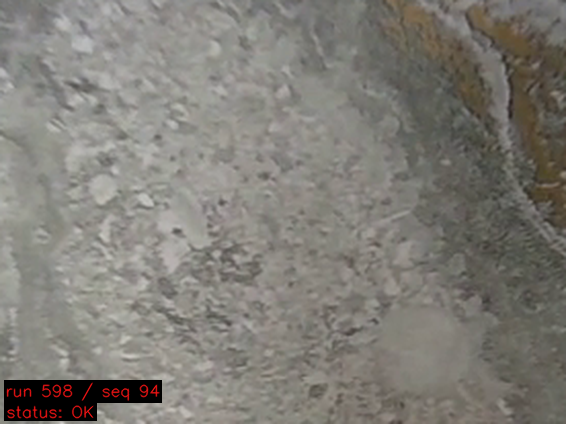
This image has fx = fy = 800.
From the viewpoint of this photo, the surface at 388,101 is 100 mm away.
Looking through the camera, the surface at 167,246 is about 109 mm away.
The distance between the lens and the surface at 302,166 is 103 mm.
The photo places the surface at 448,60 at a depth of 98 mm.
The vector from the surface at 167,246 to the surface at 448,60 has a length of 43 mm.
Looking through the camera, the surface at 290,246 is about 105 mm away.
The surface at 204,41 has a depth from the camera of 105 mm.
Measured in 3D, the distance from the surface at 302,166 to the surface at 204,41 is 20 mm.
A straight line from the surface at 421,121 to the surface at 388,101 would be 5 mm long.
